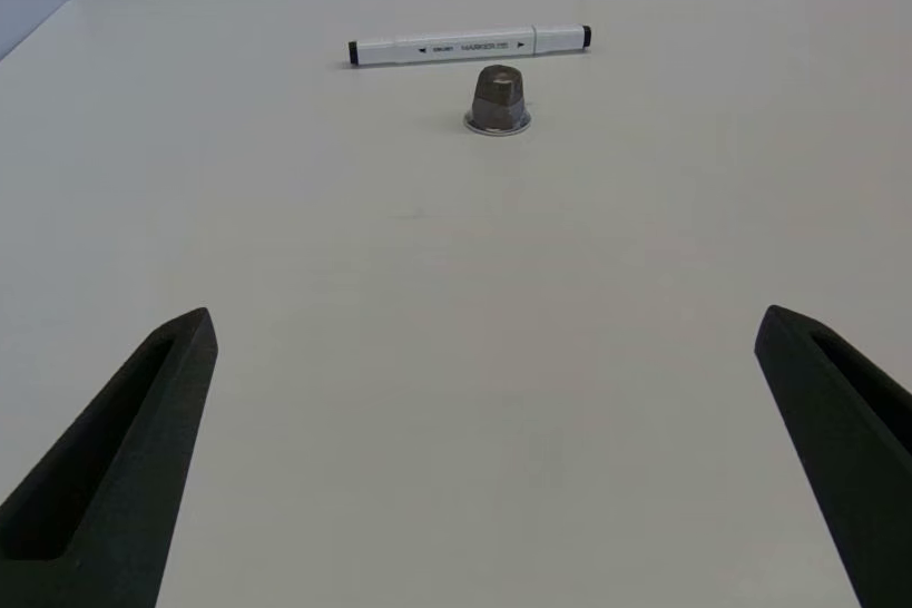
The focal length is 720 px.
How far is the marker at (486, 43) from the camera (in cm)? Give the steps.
Actual span: about 15.3 cm
Endpoints: (350, 53), (589, 36)
Apparent span = sqrt((589 - 350)^2 + (53 - 36)^2) = 240 px
Distance = focal length * actual span / apparent span = 720 * 15.3 / 240 = 45.9 cm
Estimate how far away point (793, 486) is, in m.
0.21
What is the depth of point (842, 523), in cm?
9.5
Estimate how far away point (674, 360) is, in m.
0.26
